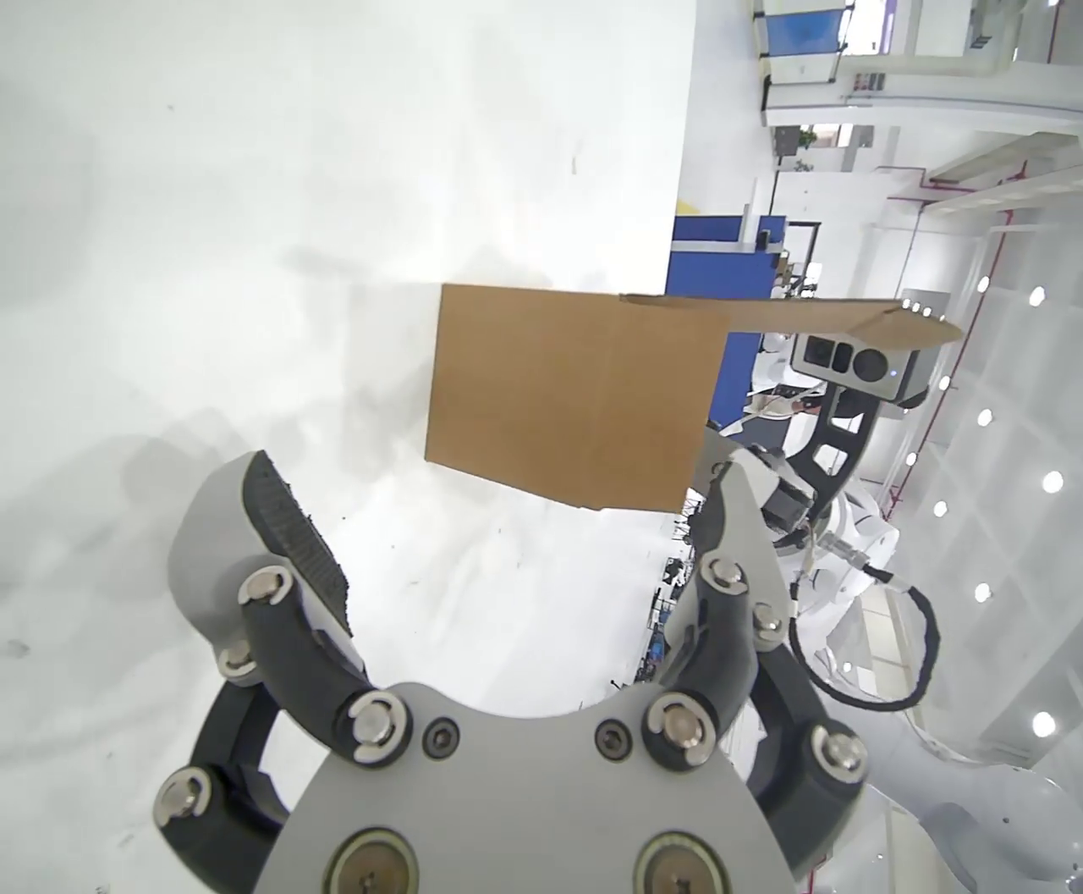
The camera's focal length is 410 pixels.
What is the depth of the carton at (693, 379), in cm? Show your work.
True span ≈ 6.4 cm
Opposite edges: (690, 476), (697, 298)
Span in the image = √((697 - 690)² + (476 - 298)²) = 178 px
Distance = focal length · true span / span in the image = 410 · 6.4 / 178 = 14.7 cm
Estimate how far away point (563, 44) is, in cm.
20.6
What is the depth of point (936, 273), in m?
5.050
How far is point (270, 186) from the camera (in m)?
0.106
